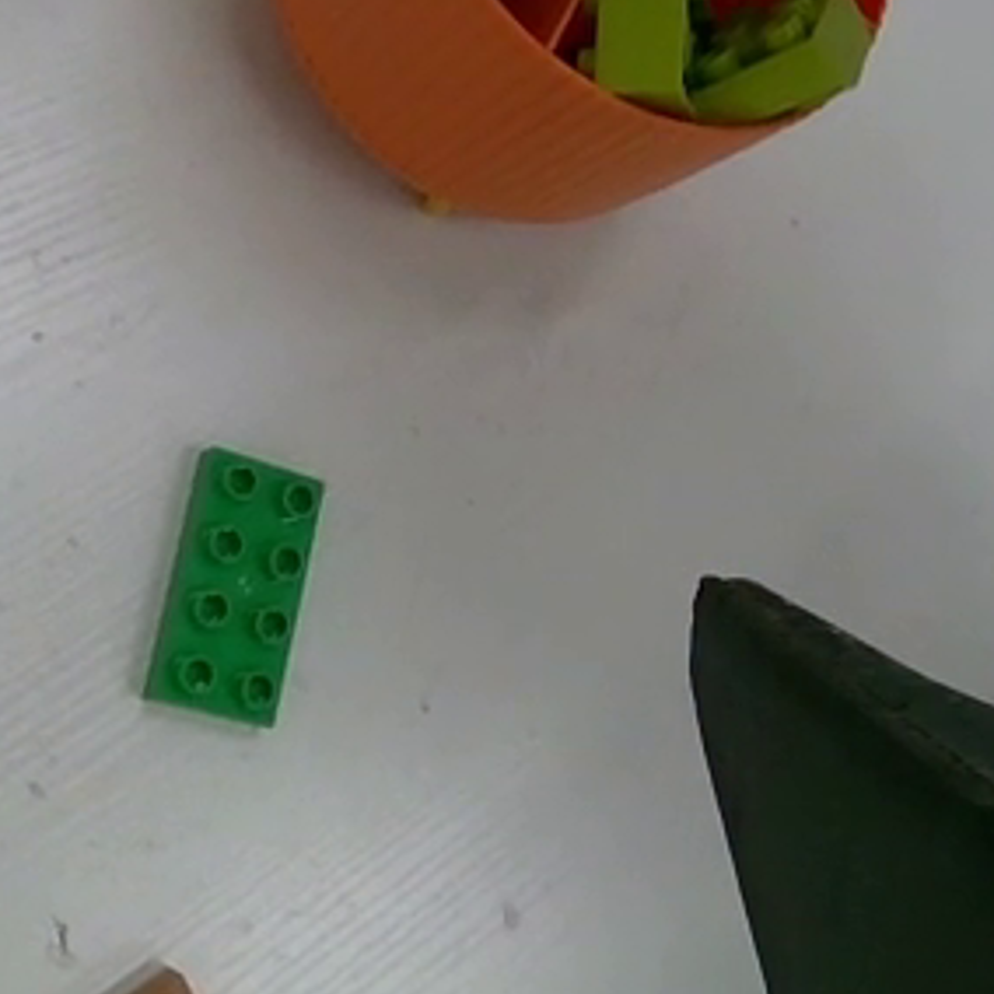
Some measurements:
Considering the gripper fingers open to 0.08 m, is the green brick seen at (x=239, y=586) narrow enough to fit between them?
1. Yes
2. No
1.
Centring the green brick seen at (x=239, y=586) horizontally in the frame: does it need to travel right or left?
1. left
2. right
2.
